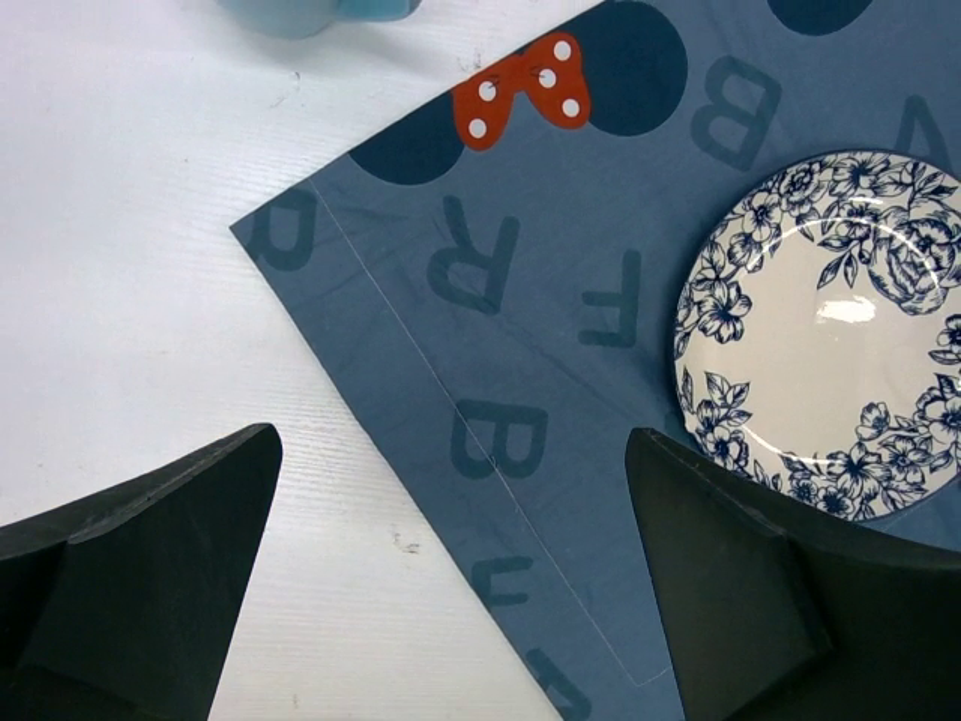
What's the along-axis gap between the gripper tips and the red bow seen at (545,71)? 24.7 cm
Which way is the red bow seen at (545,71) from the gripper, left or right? right
